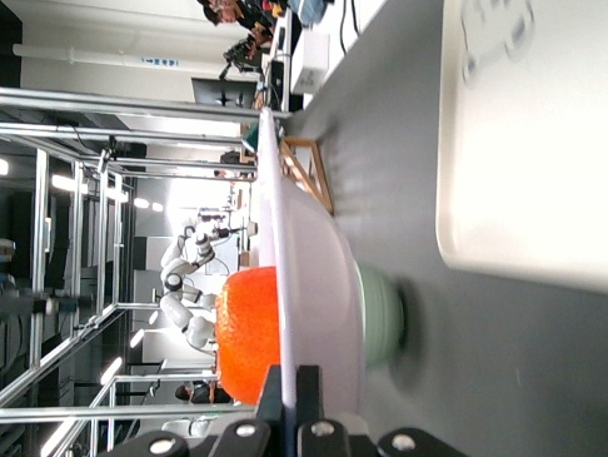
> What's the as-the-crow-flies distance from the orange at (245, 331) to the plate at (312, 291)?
Taking depth into account, the orange at (245, 331) and the plate at (312, 291) are 2.2 inches apart.
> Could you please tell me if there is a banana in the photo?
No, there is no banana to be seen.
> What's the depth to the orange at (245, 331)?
Relative to the camera, the orange at (245, 331) sits at a depth of 8.3 inches.
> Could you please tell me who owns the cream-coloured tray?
The photo can't show who owns the tray, so I can't tell.
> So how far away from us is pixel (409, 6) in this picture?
Looking through the camera, pixel (409, 6) is about 22.8 inches away.
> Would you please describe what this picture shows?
A sideways view from a gripper shows a pale bowl-like dish held in its jaws with an orange fruit in it, above a grey surface with a green object and a cream tray, while metal frames, a white robot arm and people appear in the background.
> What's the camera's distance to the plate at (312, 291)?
The range from the camera to the plate at (312, 291) is 6.6 inches.
